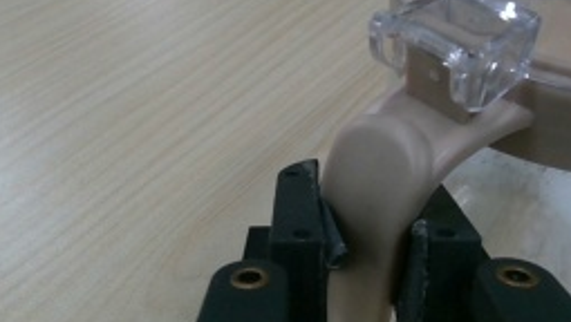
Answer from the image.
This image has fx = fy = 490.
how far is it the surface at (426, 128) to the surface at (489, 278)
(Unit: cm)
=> 2.4 centimeters
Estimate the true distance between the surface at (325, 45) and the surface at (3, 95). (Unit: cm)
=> 16.0 centimeters
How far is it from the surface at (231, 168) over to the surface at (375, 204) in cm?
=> 12.7 centimeters
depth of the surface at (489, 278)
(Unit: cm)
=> 6.8 centimeters
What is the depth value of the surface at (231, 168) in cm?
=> 19.4 centimeters
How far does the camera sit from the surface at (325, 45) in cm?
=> 24.5 centimeters
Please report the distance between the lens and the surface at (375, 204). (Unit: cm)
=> 7.2 centimeters
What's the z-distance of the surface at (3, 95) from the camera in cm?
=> 24.5 centimeters
